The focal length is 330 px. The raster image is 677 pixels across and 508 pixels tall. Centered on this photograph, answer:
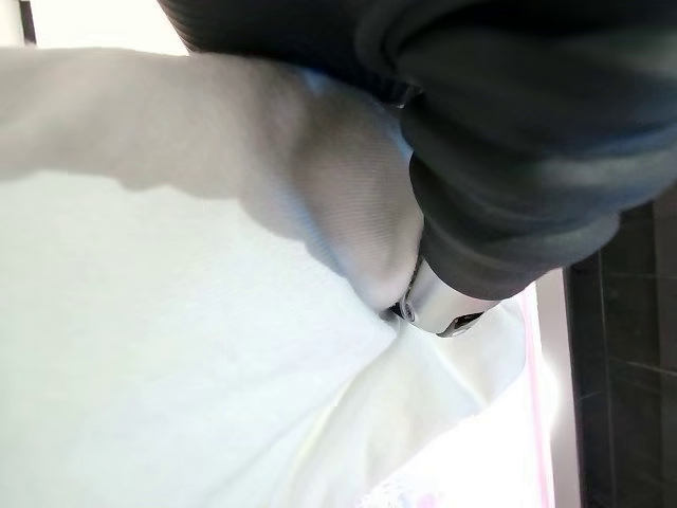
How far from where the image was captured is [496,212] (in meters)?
0.060

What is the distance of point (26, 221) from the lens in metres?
0.093

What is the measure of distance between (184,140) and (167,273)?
39mm

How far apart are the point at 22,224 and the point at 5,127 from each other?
0.088ft

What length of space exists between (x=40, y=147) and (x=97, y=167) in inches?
0.57

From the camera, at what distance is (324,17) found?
2.68 inches

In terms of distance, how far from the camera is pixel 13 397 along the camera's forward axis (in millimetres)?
95

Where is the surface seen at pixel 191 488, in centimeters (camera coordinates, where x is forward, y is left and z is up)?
(11.4, 5.3, -7.5)

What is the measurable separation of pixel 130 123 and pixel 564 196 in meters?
0.107

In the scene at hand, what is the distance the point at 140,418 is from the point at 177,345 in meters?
0.028

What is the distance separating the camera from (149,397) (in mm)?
106

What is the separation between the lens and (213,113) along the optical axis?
0.087 meters

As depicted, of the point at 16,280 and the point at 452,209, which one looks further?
the point at 16,280

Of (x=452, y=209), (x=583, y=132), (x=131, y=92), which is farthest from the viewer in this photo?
(x=131, y=92)

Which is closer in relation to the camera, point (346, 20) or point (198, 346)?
point (346, 20)

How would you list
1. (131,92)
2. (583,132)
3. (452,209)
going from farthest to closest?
(131,92) > (452,209) > (583,132)

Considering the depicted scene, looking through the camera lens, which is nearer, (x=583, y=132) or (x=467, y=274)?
(x=583, y=132)

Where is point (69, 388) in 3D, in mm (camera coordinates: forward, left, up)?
(100, 83, -35)

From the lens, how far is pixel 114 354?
0.102 m

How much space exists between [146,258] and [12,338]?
43 millimetres

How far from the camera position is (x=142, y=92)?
0.092 metres

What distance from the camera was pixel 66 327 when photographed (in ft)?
0.321

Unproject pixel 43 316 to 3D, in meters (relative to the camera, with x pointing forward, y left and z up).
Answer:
(0.096, 0.088, -0.013)
